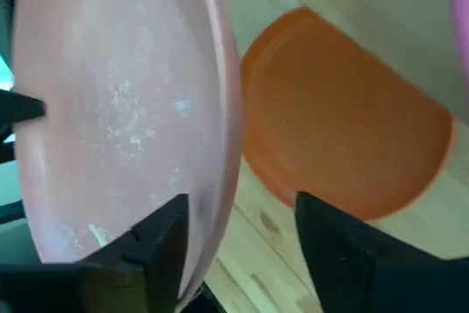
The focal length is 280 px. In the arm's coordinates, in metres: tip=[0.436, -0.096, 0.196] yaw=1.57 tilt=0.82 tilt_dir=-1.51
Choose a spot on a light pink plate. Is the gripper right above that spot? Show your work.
Light pink plate: at (127, 63)
Spot straight below the gripper: (395, 119)
Offset right in the image ≈ -0.086 m
Offset up in the image ≈ 0.046 m
Image right, in the arm's axes = (cos(yaw), sin(yaw)) = (cos(1.57), sin(1.57)) = (0.001, 1.000)
Image up, in the arm's axes = (-sin(yaw), cos(yaw)) = (-1.000, 0.001)
Move = offset right × image right + offset up × image up = -0.086 × (0.001, 1.000) + 0.046 × (-1.000, 0.001) = (-0.046, -0.086) m
Goal = tip + move = (0.436, -0.096) + (-0.046, -0.086) = (0.390, -0.182) m
Length of the move = √((-0.046)² + (-0.086)²) = 0.098 m
Lined up (within 0.02 m)? 0.098 ≥ 0.02, so no
